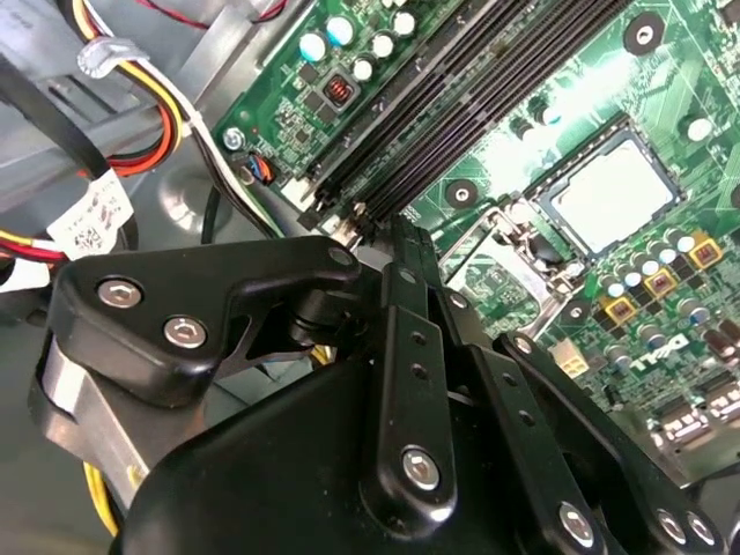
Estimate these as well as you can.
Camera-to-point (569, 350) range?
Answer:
approx. 0.199 m
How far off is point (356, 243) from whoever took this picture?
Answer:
approx. 0.169 m
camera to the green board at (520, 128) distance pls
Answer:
approx. 0.159 m
